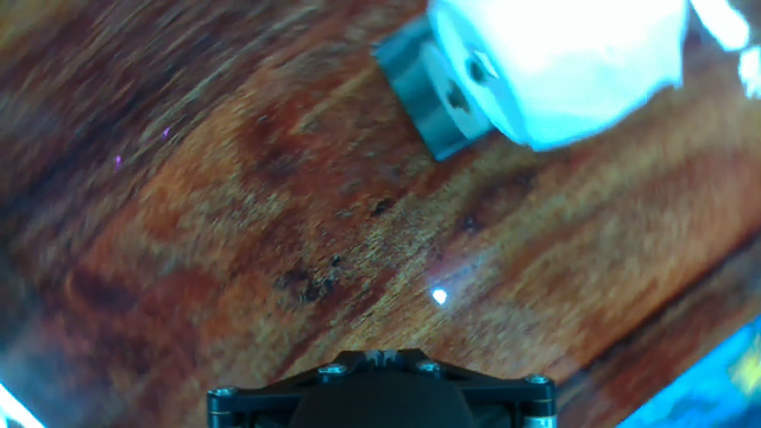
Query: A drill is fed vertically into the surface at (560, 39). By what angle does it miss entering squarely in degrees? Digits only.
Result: 6
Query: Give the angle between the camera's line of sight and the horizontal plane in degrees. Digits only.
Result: 83
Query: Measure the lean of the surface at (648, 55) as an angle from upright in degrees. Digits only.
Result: 60
